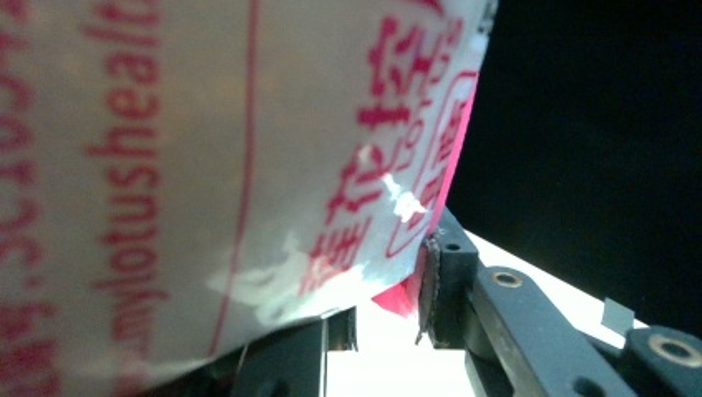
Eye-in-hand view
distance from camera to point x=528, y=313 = 63 millimetres
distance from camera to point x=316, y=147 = 45 millimetres
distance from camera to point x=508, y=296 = 68 millimetres
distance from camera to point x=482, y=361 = 73 millimetres
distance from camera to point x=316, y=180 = 48 millimetres
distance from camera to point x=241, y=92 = 37 millimetres
